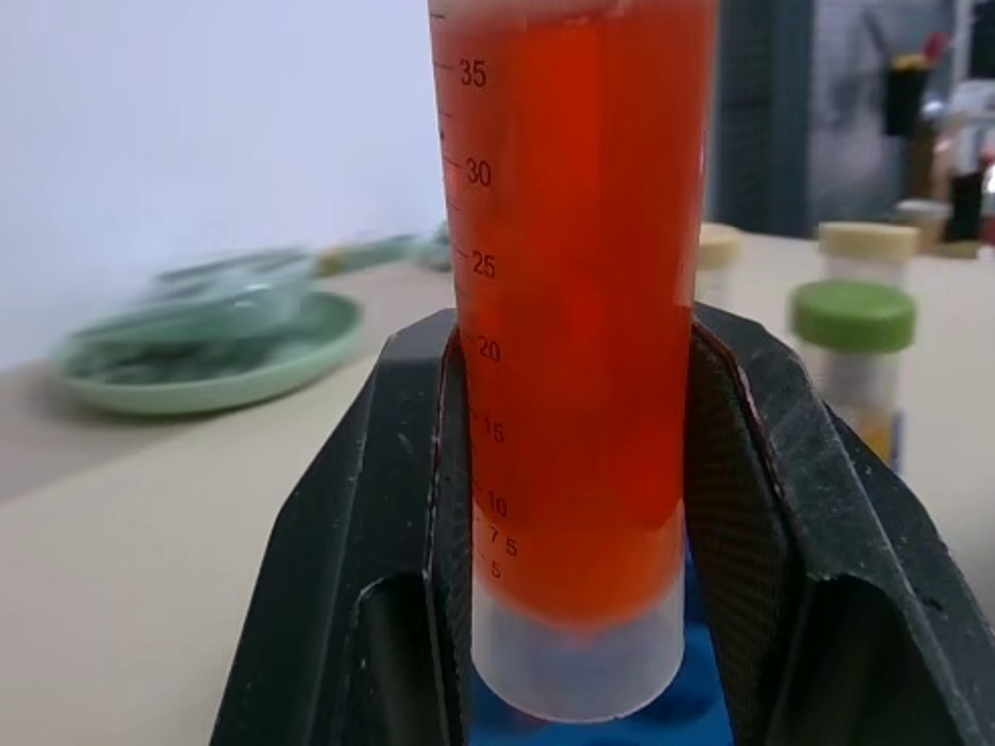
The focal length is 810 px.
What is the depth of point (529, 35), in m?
0.07
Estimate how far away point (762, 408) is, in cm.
7.3
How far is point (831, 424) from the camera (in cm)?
7.1
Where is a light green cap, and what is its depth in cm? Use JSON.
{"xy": [852, 319], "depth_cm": 22.5}
